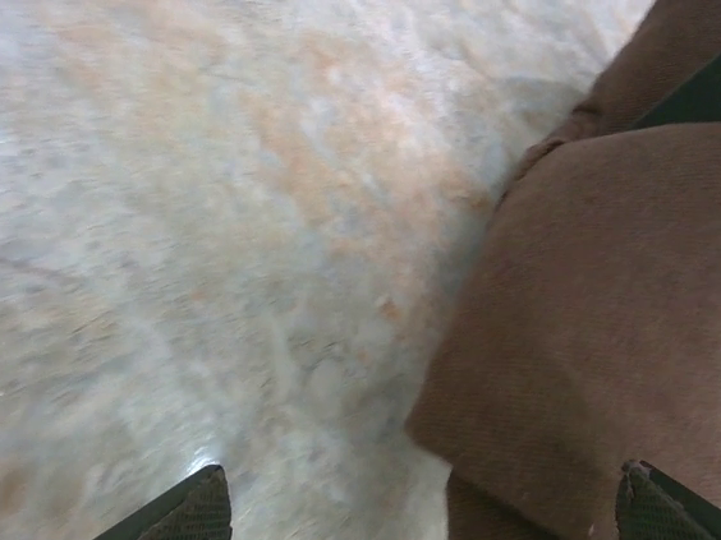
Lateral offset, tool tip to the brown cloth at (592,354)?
38 mm to the right

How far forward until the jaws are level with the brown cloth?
approx. 28 mm

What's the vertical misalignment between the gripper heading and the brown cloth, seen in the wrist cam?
14 mm up

